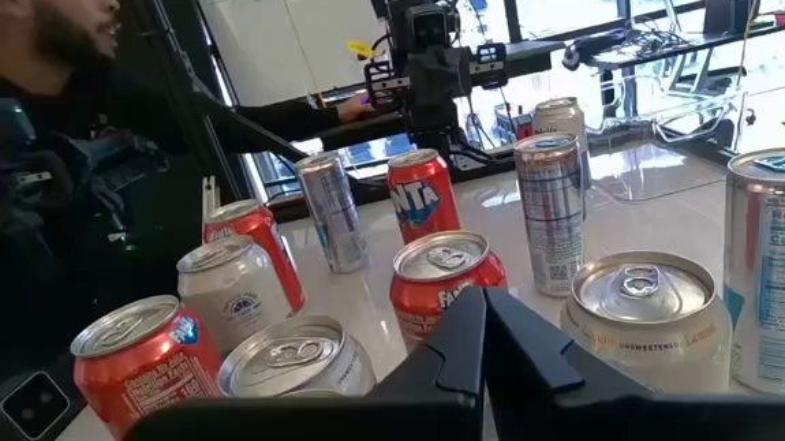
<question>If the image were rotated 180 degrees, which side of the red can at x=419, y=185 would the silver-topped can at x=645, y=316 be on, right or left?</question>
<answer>left</answer>
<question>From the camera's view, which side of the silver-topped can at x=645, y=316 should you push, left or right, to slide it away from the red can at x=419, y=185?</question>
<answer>left</answer>
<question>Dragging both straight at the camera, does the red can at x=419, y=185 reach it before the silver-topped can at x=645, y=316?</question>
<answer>no</answer>
